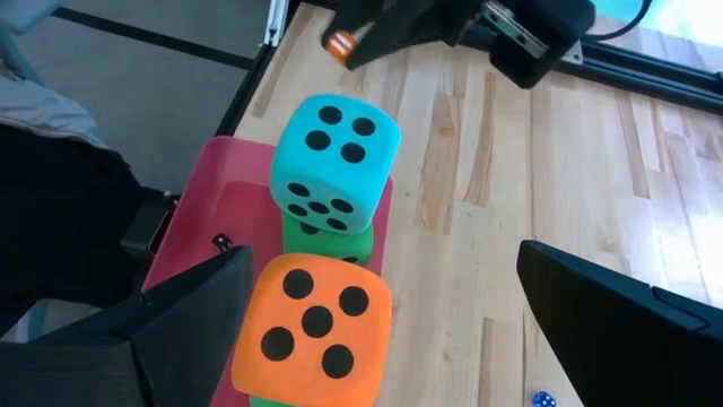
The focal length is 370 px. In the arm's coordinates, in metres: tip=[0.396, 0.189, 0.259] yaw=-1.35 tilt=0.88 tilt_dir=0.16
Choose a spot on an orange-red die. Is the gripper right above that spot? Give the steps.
Orange-red die: at (342, 41)
Where the gripper would land: (364, 332)
Offset right in the picture ≈ -0.018 m
Offset up in the picture ≈ 0.138 m
Picture right, in the arm's axes = (cos(yaw), sin(yaw)) = (cos(-1.35), sin(-1.35)) = (0.219, -0.976)
Picture up, in the arm's axes = (-sin(yaw), cos(yaw)) = (0.976, 0.219)
Move = offset right × picture right + offset up × picture up = -0.018 × (0.219, -0.976) + 0.138 × (0.976, 0.219) = (0.131, 0.048) m
Goal = tip + move = (0.396, 0.189) + (0.131, 0.048) = (0.527, 0.237) m
Distance to move = √(0.131² + 0.048²) = 0.140 m
Lined up (within 0.02 m)? 0.140 ≥ 0.02, so no
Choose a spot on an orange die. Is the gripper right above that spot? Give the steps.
Orange die: at (310, 355)
Where the gripper would land: (364, 332)
Offset right in the picture ≈ -0.028 m
Offset up in the picture ≈ -0.012 m
Picture right, in the arm's axes = (cos(yaw), sin(yaw)) = (cos(-1.35), sin(-1.35)) = (0.219, -0.976)
Picture up, in the arm's axes = (-sin(yaw), cos(yaw)) = (0.976, 0.219)
Move = offset right × picture right + offset up × picture up = -0.028 × (0.219, -0.976) + (-0.012) × (0.976, 0.219) = (-0.018, 0.025) m
Goal = tip + move = (0.396, 0.189) + (-0.018, 0.025) = (0.378, 0.214) m
Distance to move = √((-0.018)² + 0.025²) = 0.031 m
Lined up (within 0.02 m)? 0.031 ≥ 0.02, so no
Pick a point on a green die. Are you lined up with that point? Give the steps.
Green die: at (310, 241)
Where the gripper would land: (364, 332)
Offset right in the picture ≈ -0.038 m
Offset up in the picture ≈ 0.085 m
Picture right, in the arm's axes = (cos(yaw), sin(yaw)) = (cos(-1.35), sin(-1.35)) = (0.219, -0.976)
Picture up, in the arm's axes = (-sin(yaw), cos(yaw)) = (0.976, 0.219)
Move = offset right × picture right + offset up × picture up = -0.038 × (0.219, -0.976) + 0.085 × (0.976, 0.219) = (0.075, 0.056) m
Goal = tip + move = (0.396, 0.189) + (0.075, 0.056) = (0.471, 0.245) m
Distance to move = √(0.075² + 0.056²) = 0.094 m
Lined up (within 0.02 m)? 0.094 ≥ 0.02, so no
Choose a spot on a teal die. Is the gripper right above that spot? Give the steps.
Teal die: at (340, 140)
Where the gripper would land: (364, 332)
Offset right in the picture ≈ -0.017 m
Offset up in the picture ≈ 0.126 m
Picture right, in the arm's axes = (cos(yaw), sin(yaw)) = (cos(-1.35), sin(-1.35)) = (0.219, -0.976)
Picture up, in the arm's axes = (-sin(yaw), cos(yaw)) = (0.976, 0.219)
Move = offset right × picture right + offset up × picture up = -0.017 × (0.219, -0.976) + 0.126 × (0.976, 0.219) = (0.119, 0.044) m
Goal = tip + move = (0.396, 0.189) + (0.119, 0.044) = (0.515, 0.233) m
Distance to move = √(0.119² + 0.044²) = 0.127 m
Lined up (within 0.02 m)? 0.127 ≥ 0.02, so no
